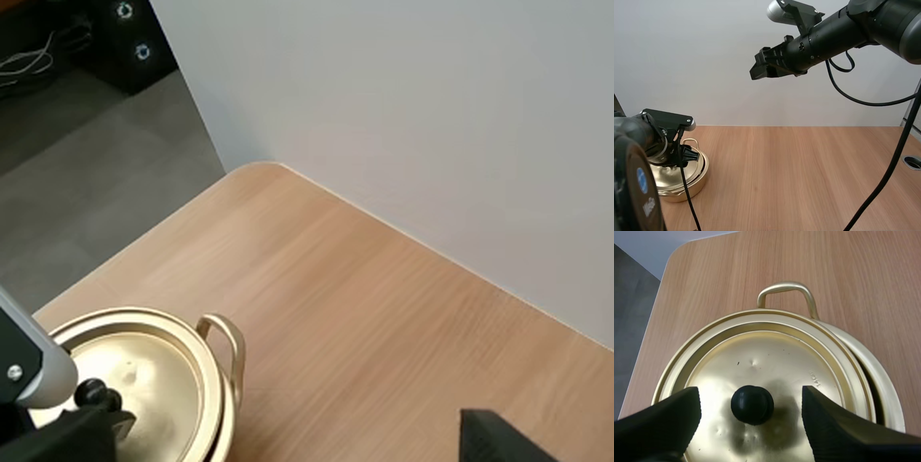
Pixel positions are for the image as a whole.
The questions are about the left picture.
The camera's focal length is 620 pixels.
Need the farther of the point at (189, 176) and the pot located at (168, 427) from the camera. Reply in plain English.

The point at (189, 176) is more distant.

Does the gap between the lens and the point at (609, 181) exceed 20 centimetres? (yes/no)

yes

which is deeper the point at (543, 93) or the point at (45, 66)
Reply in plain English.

The more distant is the point at (45, 66).

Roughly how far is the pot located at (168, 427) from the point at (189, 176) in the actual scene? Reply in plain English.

Close to 168.8 centimetres.

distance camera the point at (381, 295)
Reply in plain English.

Its depth is about 56.7 centimetres.

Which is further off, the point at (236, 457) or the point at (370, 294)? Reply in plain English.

The point at (370, 294) sits farther back.

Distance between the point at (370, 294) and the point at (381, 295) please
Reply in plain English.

~1.1 centimetres

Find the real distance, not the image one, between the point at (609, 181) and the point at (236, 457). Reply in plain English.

About 34.0 centimetres, straight-line.

